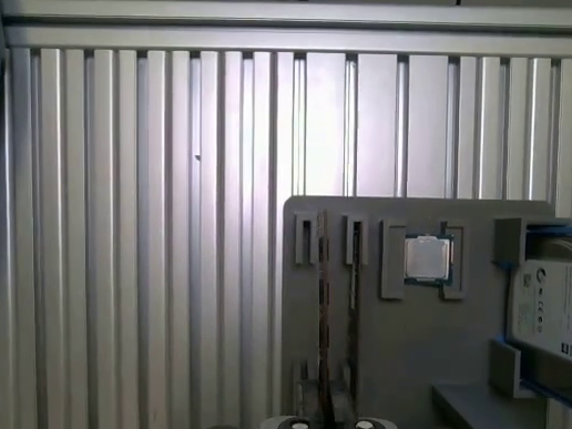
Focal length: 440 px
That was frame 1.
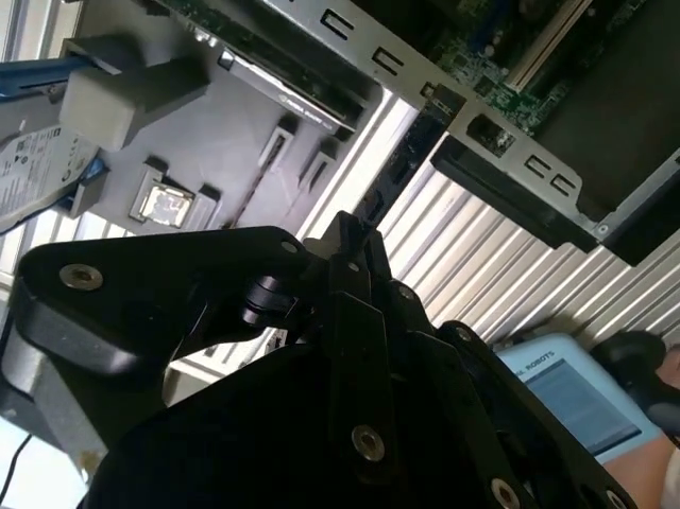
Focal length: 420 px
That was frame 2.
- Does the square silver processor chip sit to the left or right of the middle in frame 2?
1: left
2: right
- 1
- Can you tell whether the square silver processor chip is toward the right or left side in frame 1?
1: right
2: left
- 1
